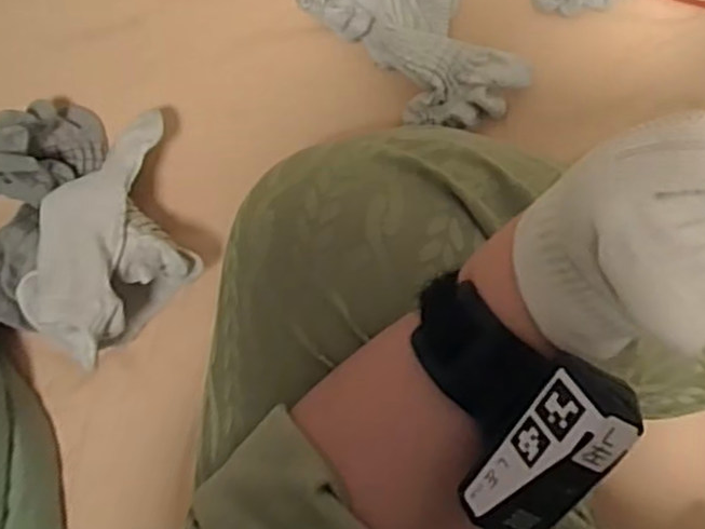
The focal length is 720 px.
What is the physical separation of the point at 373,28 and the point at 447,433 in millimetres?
311

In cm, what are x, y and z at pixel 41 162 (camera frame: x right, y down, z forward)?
(-21.8, -7.5, 51.9)

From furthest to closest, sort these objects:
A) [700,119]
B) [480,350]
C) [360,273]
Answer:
[360,273], [480,350], [700,119]

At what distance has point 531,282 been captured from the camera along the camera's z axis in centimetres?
26.8

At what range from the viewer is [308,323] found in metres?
0.353

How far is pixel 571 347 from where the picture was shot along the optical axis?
0.273 metres

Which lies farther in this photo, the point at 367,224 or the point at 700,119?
the point at 367,224

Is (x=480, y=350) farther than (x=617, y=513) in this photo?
No

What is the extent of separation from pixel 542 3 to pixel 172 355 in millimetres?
382

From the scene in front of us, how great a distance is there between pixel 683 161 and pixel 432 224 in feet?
0.530

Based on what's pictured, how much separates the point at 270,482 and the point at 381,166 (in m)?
0.156

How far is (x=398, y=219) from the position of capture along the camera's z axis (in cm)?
35.7

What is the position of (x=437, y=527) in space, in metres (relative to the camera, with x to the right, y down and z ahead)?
(0.036, 0.104, 0.308)

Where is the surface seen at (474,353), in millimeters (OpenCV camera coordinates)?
(47, 33, 282)

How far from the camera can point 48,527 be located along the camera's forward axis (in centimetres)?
54.0

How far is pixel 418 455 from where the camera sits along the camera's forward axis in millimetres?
297

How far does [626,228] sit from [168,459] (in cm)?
46.5

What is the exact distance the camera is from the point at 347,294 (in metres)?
0.347

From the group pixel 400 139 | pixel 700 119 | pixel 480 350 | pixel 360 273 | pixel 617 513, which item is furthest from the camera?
pixel 617 513

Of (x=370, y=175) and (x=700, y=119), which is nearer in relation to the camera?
(x=700, y=119)

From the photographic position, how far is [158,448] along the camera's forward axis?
0.583m

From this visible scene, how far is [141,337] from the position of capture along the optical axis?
0.551m

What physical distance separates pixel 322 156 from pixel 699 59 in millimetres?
308
